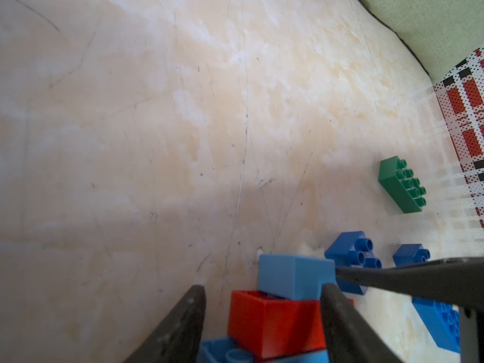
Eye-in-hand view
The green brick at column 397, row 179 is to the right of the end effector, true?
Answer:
Yes.
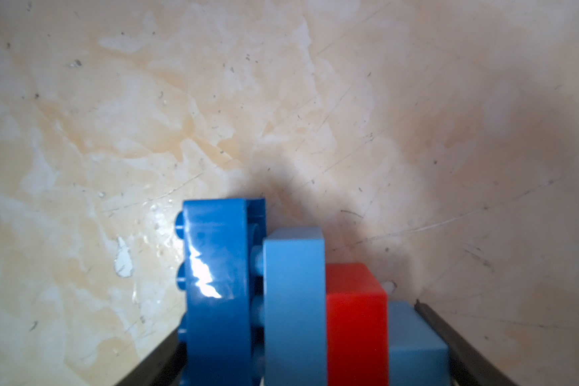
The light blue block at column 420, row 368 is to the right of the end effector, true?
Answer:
Yes.
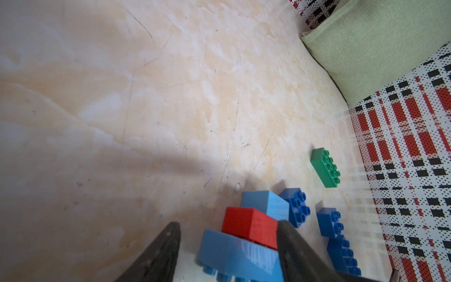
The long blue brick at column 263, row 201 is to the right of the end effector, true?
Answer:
Yes.
